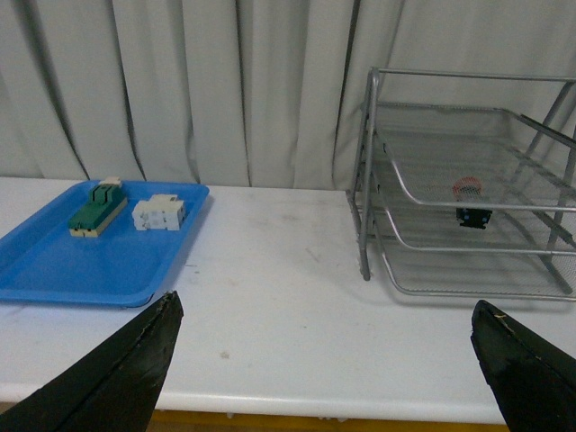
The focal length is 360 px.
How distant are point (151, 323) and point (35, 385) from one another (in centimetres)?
37.9

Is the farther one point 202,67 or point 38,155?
point 38,155

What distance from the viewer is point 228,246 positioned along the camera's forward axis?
1.883ft

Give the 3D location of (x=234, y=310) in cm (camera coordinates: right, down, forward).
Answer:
(-6.7, 11.2, 45.1)

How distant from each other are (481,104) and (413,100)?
0.396 feet

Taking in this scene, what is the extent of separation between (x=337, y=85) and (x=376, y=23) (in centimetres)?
11.0

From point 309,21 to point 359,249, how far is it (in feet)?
1.193

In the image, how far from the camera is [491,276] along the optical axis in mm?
517

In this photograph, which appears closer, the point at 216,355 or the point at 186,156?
the point at 216,355

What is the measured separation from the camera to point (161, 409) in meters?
0.351

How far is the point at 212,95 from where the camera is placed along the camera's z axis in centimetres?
63.4

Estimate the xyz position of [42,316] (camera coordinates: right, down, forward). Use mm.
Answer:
(-299, 116, 434)

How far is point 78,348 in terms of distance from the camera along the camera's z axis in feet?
1.298

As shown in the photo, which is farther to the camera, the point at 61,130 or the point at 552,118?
the point at 61,130

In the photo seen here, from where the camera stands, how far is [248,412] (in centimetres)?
34.9

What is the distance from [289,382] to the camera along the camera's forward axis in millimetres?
365

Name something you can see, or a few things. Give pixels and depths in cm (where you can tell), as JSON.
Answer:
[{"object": "white table", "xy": [278, 306], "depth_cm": 46.1}, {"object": "blue tray", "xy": [82, 270]}, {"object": "green-topped switch", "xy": [97, 208], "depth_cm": 60.7}, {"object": "button", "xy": [471, 201]}, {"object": "white block", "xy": [159, 213], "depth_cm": 59.3}, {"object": "pale curtain", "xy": [225, 89], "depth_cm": 62.8}]

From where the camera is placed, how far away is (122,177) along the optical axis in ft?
2.430
